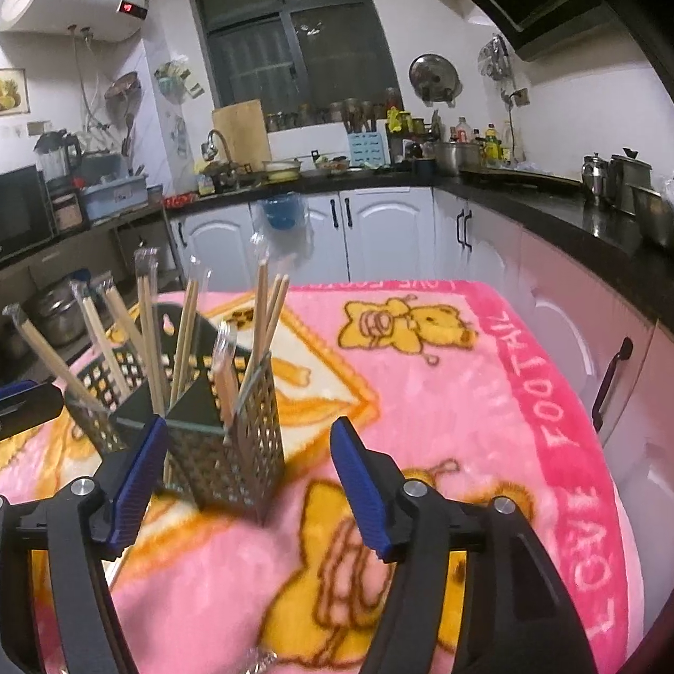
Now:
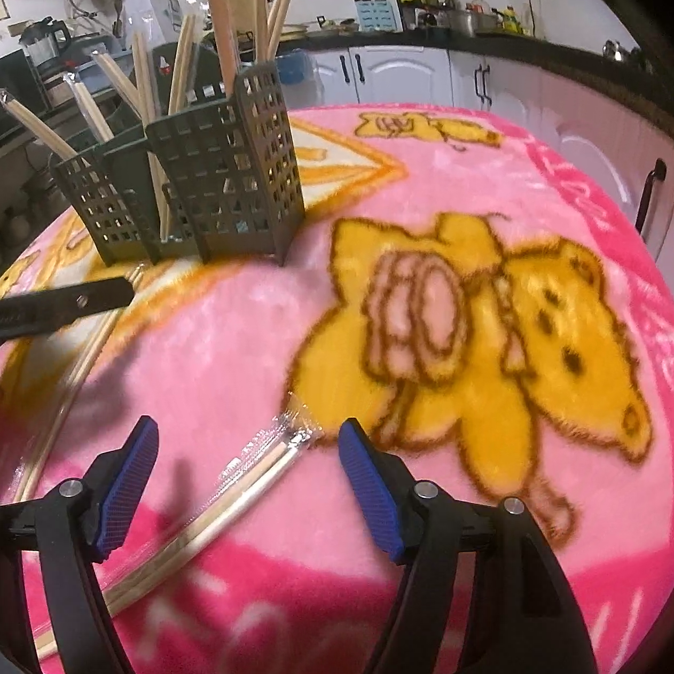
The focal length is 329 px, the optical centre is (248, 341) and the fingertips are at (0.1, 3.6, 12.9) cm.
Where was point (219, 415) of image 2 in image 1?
[215, 643]
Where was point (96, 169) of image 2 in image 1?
[109, 427]
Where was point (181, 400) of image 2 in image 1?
[188, 629]
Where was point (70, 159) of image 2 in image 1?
[86, 407]
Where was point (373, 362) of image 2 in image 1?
[320, 614]
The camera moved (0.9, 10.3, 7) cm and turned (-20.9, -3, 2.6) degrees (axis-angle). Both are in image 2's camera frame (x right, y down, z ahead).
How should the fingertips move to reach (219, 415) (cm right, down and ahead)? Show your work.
Match in image 1: (215, 643)
Lens distortion: too large to triangulate
Depth by eye ≈ 14.4 cm
Right of the camera = (x - centre x) × depth / focal length = (219 - 248) × 14.4 / 329 = -1.3 cm
Down from the camera = (y - centre y) × depth / focal length = (415 - 341) × 14.4 / 329 = 3.2 cm
From the fingertips = (right, down, depth) - fingertips = (-1.3, 3.2, 14.4) - (0.1, 3.6, 12.9) = (-1.4, -0.4, 1.5) cm
Between the fingers? no
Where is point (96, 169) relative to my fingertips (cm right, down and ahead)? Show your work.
Match in image 1: (109, 427)
Lens distortion: too large to triangulate
Depth by eye ≈ 19.1 cm
Right of the camera ≈ -10.7 cm
Down from the camera ≈ -12.2 cm
From the fingertips = (right, down, depth) - fingertips = (-10.7, -12.2, 19.1) - (0.1, 3.6, 12.9) = (-10.8, -15.8, 6.2) cm
Between the fingers? no
